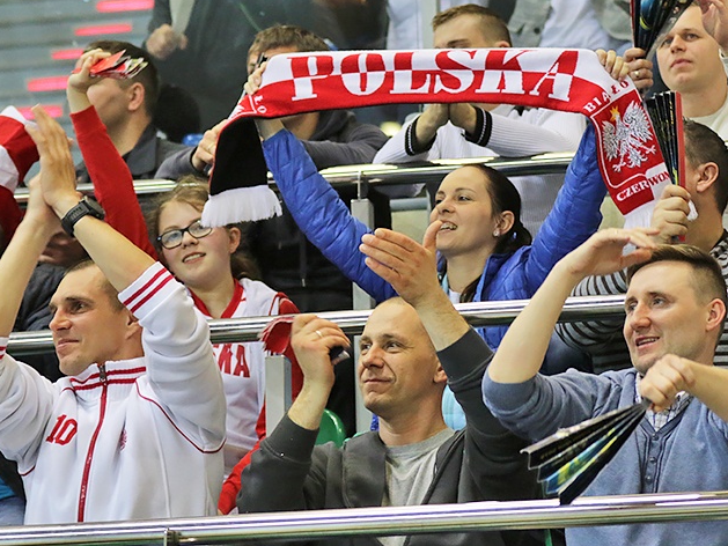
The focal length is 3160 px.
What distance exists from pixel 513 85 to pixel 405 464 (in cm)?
140

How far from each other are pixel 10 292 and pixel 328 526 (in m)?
1.80

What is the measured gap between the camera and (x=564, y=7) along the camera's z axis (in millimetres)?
10513

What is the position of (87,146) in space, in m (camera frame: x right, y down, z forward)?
(-0.64, -0.29, 7.32)

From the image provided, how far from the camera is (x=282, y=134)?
806cm

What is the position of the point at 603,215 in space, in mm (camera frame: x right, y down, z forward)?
(695, -166, 9170)

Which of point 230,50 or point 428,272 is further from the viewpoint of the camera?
point 230,50

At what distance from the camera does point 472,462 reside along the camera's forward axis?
20.6 ft

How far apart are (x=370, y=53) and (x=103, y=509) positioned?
1.63 metres

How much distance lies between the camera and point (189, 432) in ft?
22.0

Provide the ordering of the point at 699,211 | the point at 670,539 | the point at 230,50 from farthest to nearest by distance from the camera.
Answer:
the point at 230,50
the point at 699,211
the point at 670,539

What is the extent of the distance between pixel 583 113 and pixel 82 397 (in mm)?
1453

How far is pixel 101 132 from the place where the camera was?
288 inches

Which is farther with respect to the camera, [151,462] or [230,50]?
[230,50]

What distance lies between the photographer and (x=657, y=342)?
5.98 meters

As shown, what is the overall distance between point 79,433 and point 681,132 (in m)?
1.59

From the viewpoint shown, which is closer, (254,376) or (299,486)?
(299,486)

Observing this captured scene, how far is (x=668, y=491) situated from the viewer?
5.82 meters

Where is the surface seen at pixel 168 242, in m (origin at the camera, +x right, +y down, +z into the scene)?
(-0.52, -0.08, 8.43)

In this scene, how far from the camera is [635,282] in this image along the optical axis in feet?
20.0

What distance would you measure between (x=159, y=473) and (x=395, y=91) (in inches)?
55.0

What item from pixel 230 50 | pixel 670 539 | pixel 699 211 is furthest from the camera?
pixel 230 50

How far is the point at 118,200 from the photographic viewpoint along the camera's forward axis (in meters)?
7.39
